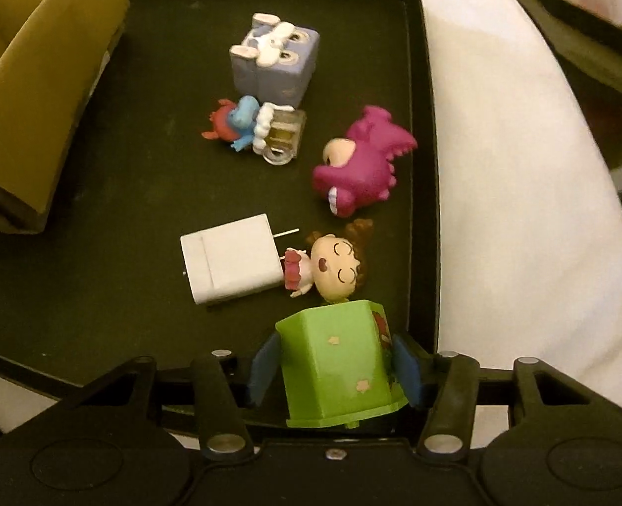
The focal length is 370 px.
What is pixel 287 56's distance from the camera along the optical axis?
19.7 centimetres

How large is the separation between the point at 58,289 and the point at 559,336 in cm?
29.2

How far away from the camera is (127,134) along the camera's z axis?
0.214 m

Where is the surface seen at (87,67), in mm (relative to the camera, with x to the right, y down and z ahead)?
(-154, -123, 192)

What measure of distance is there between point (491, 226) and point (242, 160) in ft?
0.499

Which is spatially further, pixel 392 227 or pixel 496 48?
pixel 496 48

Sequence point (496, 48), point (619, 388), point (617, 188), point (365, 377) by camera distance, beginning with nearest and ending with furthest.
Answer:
point (365, 377) < point (619, 388) < point (496, 48) < point (617, 188)

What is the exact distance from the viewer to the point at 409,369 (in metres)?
0.102

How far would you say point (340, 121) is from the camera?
0.222 meters

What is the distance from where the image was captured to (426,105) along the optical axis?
20.7 centimetres

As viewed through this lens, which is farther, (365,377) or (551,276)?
(551,276)

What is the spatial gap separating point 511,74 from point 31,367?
1.339ft

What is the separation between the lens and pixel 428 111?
0.200 metres

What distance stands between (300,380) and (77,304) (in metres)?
0.136

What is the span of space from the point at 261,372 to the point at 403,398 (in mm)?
56

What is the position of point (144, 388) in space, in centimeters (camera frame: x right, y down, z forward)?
(-3.8, 3.0, 7.3)

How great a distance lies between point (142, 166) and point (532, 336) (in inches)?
9.85

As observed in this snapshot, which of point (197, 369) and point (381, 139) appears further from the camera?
point (381, 139)

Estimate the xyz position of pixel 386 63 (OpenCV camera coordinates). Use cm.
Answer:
(5.4, -14.1, 24.4)

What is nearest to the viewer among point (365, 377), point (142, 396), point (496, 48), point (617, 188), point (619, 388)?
point (142, 396)

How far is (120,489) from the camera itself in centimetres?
4.2

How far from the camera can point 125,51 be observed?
0.796 ft

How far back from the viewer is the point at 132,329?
0.568 ft
